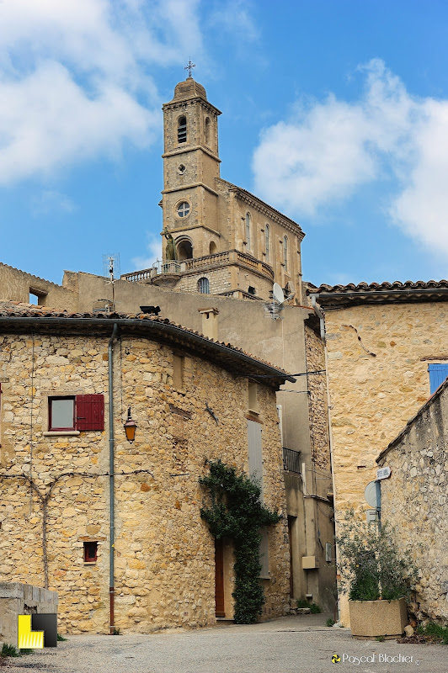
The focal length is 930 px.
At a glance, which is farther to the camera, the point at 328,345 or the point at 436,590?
the point at 328,345

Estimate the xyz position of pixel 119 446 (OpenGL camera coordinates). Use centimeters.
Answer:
(-197, -206, -1742)

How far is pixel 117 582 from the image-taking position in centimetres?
1684

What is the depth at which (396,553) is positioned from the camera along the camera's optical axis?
41.5 ft

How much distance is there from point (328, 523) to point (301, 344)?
5.02 m

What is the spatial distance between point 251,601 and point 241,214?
55.2 metres

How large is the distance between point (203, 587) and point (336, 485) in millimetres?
4422

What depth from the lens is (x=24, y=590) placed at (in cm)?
1090

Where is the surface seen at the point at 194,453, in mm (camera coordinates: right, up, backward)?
(-617, -2423, -19141)

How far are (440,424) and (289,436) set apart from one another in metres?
14.7

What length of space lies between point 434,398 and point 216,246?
64059 mm

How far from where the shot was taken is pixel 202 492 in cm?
1931

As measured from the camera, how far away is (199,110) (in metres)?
75.4

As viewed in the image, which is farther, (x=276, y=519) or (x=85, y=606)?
(x=276, y=519)

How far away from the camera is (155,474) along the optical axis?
17469 mm

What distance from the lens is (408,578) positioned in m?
12.2

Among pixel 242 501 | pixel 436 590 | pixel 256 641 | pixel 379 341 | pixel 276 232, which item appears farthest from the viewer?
pixel 276 232

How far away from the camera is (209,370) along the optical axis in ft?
66.8

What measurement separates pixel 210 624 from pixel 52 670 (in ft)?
33.0

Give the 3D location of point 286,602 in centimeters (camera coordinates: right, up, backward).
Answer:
(156, -662, -2306)

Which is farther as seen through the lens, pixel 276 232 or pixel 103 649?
pixel 276 232

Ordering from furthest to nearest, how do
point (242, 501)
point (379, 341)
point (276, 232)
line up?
point (276, 232) → point (242, 501) → point (379, 341)

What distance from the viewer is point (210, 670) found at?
958 centimetres
